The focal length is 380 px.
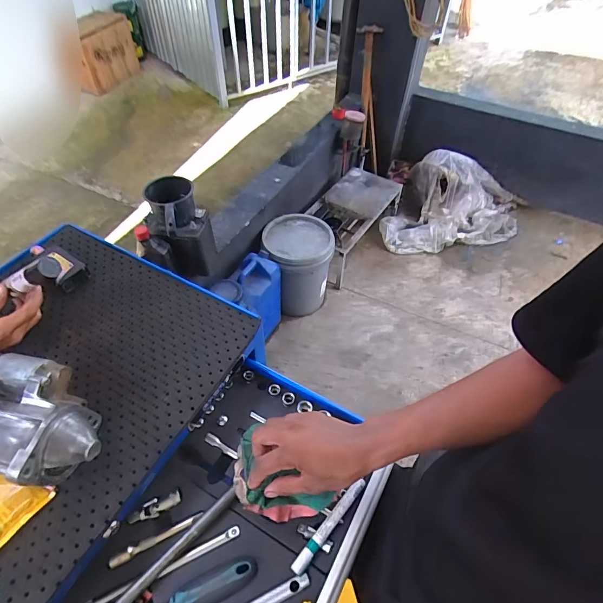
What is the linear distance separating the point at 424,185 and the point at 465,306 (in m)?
0.877

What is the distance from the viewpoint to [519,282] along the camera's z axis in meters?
2.117

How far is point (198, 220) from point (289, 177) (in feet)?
2.366

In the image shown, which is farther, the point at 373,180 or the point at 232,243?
the point at 373,180

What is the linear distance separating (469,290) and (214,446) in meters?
1.778

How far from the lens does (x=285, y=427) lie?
1.510ft

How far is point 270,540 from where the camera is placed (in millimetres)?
514

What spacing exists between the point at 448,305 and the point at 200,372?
1.644 metres

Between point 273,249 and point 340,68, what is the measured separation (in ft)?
3.922

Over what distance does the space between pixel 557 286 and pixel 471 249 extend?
2031mm

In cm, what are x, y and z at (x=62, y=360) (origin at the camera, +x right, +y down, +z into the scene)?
(-36.1, 9.0, 58.2)

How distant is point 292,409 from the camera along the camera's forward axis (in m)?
0.618

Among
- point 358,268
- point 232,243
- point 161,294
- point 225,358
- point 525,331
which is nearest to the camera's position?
point 525,331

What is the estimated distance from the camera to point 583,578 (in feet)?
0.662

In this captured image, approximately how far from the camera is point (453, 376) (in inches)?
64.58

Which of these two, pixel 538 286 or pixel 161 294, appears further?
pixel 538 286

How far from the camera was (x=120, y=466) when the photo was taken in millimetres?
490

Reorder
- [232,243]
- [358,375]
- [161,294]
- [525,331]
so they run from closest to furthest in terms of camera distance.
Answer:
[525,331] → [161,294] → [232,243] → [358,375]

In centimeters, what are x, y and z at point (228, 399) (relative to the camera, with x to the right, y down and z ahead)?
(-12.1, 16.1, 63.3)

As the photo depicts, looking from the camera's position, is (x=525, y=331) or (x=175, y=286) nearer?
(x=525, y=331)

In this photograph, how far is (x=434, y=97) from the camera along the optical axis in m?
2.507

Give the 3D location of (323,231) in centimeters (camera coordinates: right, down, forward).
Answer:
(9.8, -30.4, 168.3)

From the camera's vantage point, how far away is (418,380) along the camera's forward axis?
1643 mm
